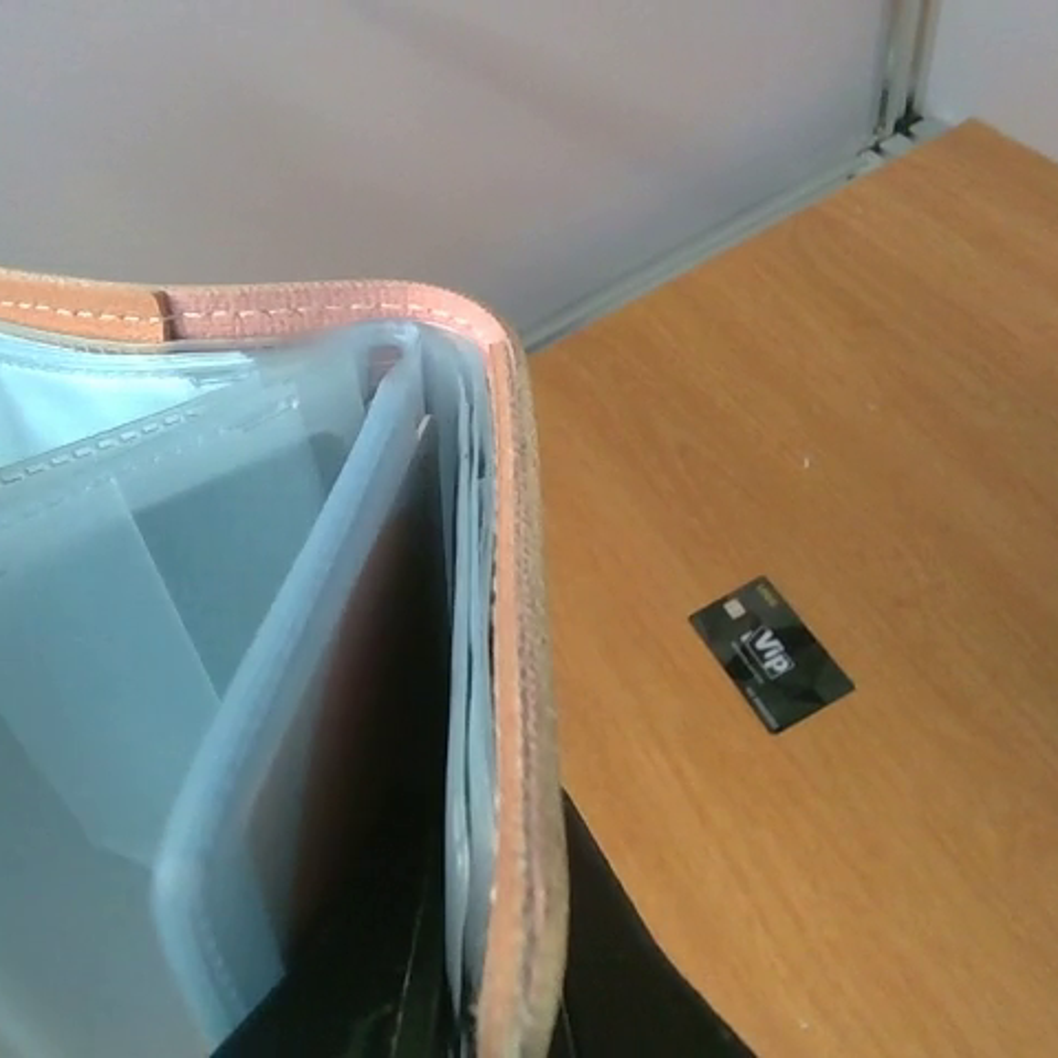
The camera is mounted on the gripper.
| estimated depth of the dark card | 49.5 cm |
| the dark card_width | 5.1 cm |
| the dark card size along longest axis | 7.9 cm |
